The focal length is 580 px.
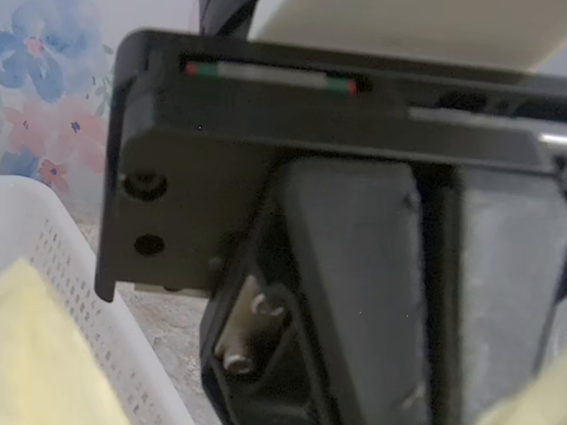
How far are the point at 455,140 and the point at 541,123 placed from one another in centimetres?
2.5

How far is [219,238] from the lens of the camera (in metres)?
0.113

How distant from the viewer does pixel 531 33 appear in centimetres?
12.0

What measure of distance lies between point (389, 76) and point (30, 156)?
680 millimetres

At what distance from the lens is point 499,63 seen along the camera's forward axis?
124mm

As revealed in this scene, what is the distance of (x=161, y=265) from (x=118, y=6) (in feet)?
1.919

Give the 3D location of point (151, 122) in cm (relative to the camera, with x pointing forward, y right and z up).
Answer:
(9.3, -2.1, 1.3)

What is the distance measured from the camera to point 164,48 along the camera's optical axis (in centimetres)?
10.4

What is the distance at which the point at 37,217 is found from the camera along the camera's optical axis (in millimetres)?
499

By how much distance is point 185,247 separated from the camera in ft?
0.377

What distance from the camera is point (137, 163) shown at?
9.7 centimetres

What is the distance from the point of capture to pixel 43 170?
0.719m

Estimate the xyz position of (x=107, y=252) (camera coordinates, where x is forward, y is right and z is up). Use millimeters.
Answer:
(115, -35, -7)

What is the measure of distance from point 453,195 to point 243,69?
0.038 meters

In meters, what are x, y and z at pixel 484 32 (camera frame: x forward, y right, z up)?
(0.118, 0.030, 0.026)

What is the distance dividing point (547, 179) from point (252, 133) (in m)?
0.046

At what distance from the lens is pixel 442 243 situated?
98 mm
